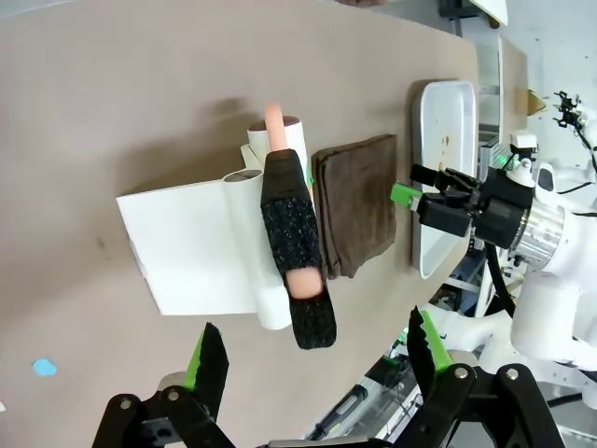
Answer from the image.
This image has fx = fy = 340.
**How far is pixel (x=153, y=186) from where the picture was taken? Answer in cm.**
23.0 centimetres

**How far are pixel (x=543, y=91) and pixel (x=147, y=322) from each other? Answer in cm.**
406.2 centimetres

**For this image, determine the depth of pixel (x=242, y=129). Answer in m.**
0.277 metres

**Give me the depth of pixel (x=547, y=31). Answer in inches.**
96.5 inches

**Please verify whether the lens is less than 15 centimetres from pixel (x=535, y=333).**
no

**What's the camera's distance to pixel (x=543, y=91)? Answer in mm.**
2752 millimetres

